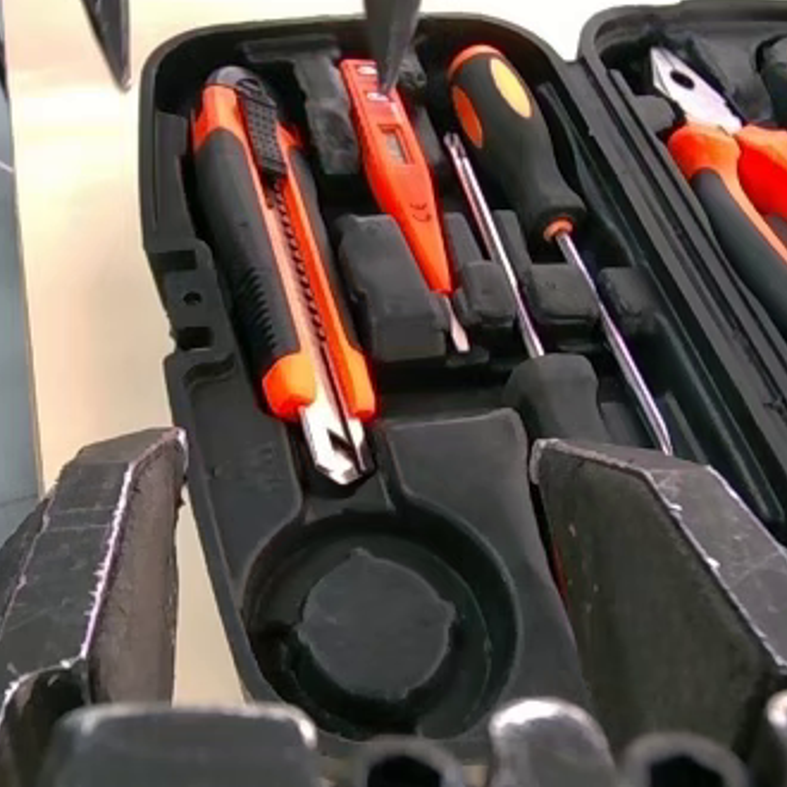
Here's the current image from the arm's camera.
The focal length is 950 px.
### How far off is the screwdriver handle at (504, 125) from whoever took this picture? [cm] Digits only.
29.6

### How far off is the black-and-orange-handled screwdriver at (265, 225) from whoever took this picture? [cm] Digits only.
26.0

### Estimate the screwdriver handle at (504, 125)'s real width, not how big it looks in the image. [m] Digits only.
0.022

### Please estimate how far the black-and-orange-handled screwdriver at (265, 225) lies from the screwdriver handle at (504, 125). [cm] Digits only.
9.0

